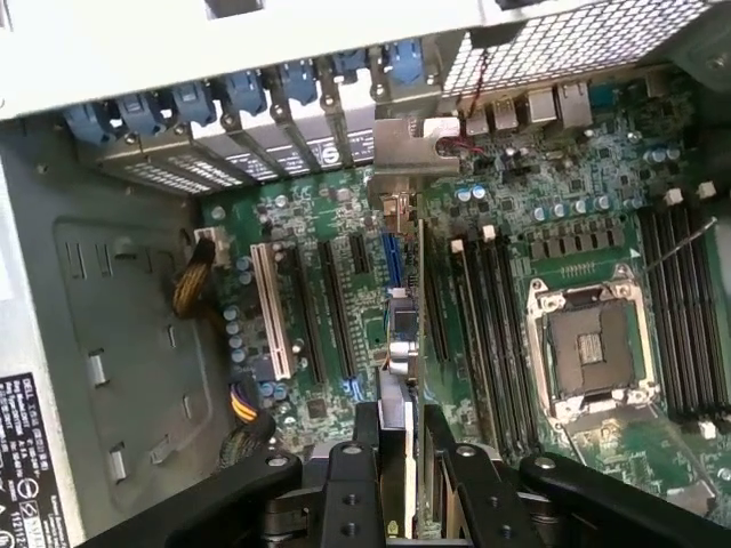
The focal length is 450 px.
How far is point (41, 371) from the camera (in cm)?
14.9
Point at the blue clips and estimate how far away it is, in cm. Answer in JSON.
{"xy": [247, 91], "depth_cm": 16.5}
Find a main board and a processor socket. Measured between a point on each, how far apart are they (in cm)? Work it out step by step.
Main board: pixel (571, 206), depth ≈ 28.4 cm
Processor socket: pixel (593, 341), depth ≈ 28.8 cm
Gap in the image plane ≈ 8.8 cm
Depth gap = 28.8 − 28.4 = 0.4 cm
Distance = √(gap in the image plane² + depth gap²) = √(8.8² + 0.4²) = 8.8 cm
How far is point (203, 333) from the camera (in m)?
0.273
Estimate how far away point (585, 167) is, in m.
0.284
